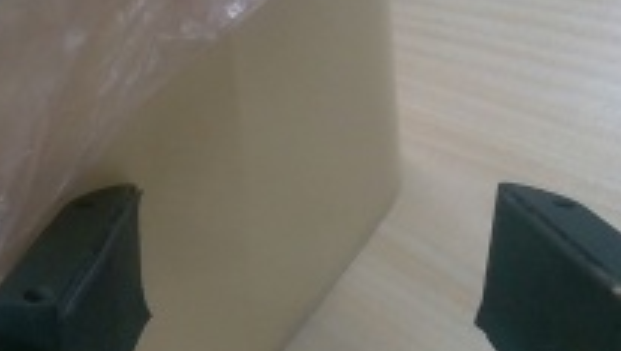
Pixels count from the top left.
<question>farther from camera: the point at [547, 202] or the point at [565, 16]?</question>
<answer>The point at [565, 16] is farther.</answer>
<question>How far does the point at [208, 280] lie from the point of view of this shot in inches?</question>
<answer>It's 4.7 inches away.</answer>
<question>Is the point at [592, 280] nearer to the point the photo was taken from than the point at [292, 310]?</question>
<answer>Yes.</answer>
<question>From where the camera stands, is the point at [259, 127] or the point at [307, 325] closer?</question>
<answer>The point at [259, 127], I think.</answer>
